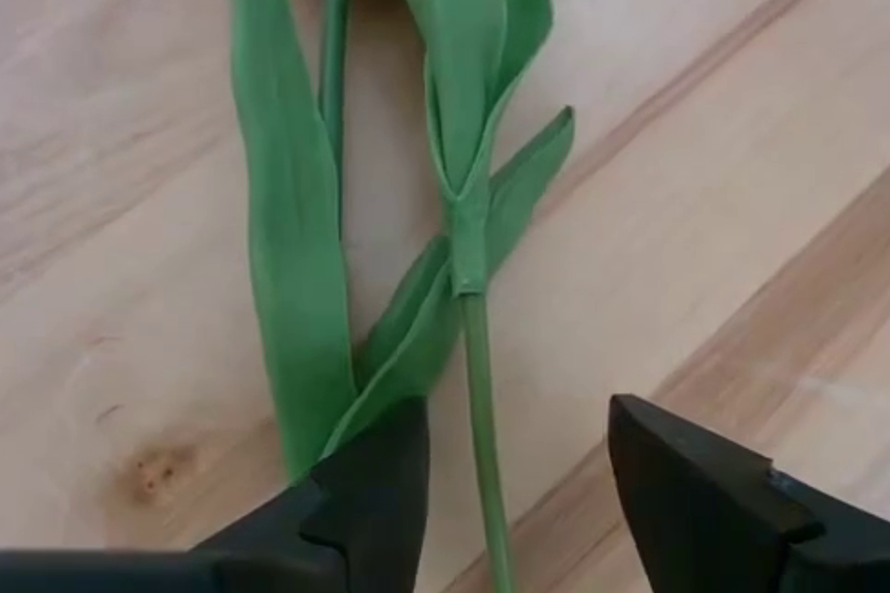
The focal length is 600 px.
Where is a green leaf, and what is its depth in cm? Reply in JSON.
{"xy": [295, 247], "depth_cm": 10.2}
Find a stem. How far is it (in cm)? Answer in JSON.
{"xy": [475, 310], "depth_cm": 11.2}
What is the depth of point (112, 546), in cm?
10.7
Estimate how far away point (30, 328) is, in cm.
10.6
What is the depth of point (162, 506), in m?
0.108
